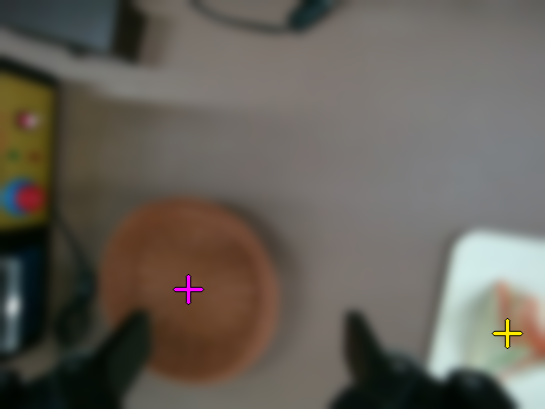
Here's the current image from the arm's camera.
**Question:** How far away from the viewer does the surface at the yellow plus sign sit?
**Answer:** 15.4 in

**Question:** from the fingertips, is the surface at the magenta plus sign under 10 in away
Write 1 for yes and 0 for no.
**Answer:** 0

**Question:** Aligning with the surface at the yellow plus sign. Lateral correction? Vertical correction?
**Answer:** Right: 11.4 in / down: 5.2 in

